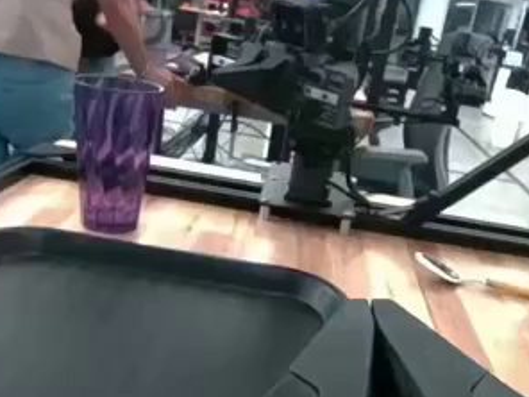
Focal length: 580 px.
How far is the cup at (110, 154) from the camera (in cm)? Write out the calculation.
Physical size ≈ 7.3 cm
Endpoints: (77, 154), (149, 154)
Size in the image = 149 - 77 = 72 px
Distance = focal length * physical size / size in the image = 580 * 7.3 / 72 = 58.8 cm
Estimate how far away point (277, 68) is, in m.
0.562
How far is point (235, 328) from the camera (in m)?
0.493
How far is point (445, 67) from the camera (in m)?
1.872
